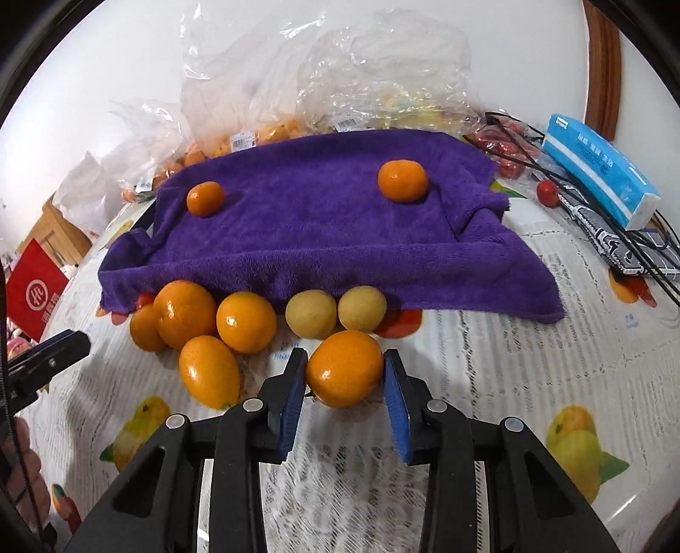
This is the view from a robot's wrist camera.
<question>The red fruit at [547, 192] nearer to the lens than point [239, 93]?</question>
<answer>yes</answer>
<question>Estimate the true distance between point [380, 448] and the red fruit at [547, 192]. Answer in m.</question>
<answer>0.262</answer>
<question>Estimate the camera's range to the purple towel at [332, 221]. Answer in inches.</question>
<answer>7.9</answer>
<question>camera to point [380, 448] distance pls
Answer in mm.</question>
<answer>103</answer>
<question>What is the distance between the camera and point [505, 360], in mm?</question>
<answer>118</answer>
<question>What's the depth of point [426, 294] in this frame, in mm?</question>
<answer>138</answer>
